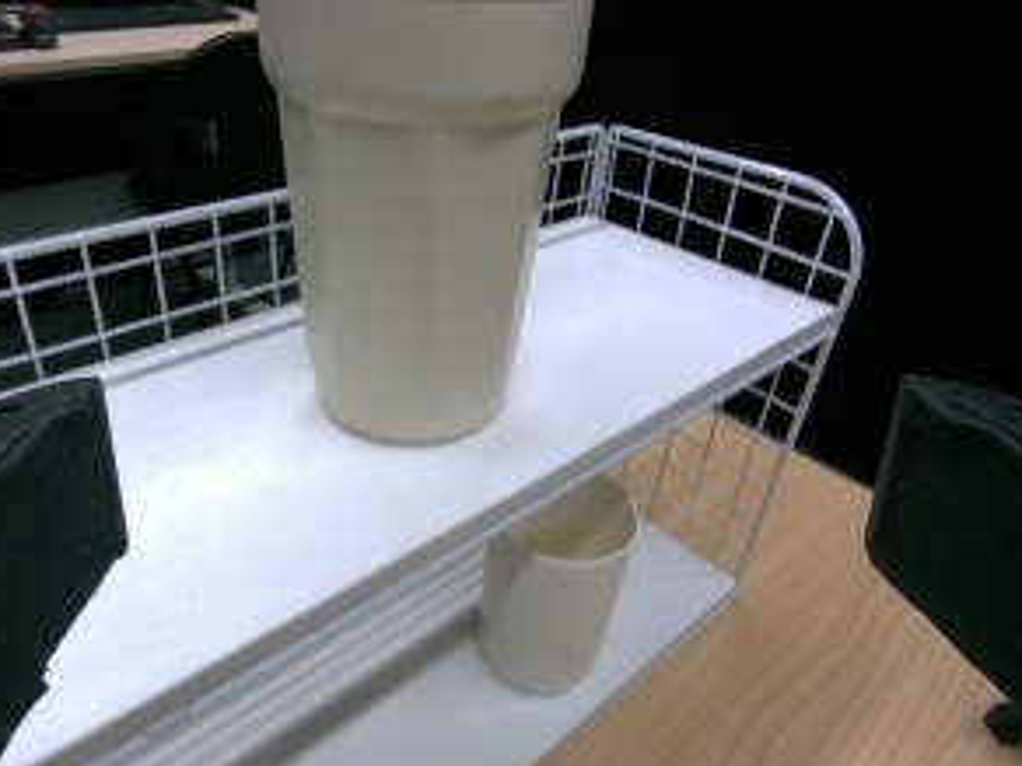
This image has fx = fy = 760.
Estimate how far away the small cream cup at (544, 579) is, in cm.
34.9
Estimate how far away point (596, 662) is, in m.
0.40
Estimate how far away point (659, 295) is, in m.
0.35
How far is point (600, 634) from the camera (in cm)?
37.1
